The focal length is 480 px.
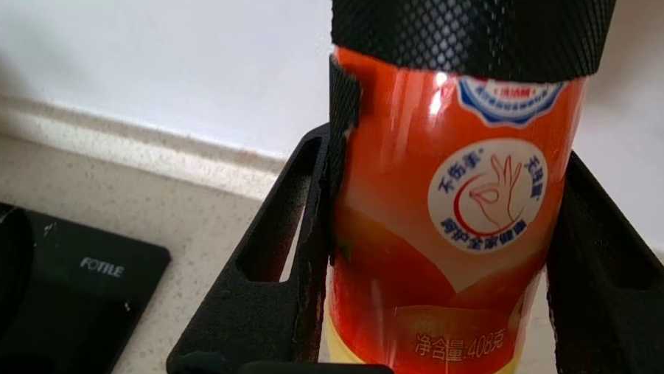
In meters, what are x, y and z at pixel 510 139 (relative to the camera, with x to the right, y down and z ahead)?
(0.033, -0.009, 0.085)

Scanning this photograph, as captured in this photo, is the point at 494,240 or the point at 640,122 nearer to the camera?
the point at 494,240

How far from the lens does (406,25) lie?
8.1 centimetres

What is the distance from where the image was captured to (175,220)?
370mm

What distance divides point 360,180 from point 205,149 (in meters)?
0.263

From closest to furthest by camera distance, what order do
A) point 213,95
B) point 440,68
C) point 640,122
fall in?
1. point 440,68
2. point 640,122
3. point 213,95

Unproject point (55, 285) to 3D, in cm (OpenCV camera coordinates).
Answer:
(-18.1, 6.5, 34.3)

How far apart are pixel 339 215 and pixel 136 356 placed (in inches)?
10.24

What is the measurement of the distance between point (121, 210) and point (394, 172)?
0.332 meters

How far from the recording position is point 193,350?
8.0 centimetres

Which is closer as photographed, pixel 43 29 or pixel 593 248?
pixel 593 248

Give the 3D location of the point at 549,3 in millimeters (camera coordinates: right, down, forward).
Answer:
(36, -30, 74)

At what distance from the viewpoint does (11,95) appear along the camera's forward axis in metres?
0.388

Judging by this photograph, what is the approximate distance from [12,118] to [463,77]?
1.367 ft

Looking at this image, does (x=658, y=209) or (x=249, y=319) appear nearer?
(x=249, y=319)

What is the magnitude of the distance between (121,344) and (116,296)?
3.3 centimetres

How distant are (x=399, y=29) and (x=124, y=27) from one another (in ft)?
0.883

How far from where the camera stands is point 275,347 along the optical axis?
7.8 centimetres

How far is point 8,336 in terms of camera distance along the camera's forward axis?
32.6cm

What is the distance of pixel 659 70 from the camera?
6.36 inches

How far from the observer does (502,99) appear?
81mm

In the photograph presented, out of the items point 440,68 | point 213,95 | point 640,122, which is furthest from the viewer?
point 213,95

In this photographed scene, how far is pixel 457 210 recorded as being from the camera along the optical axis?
0.091 metres
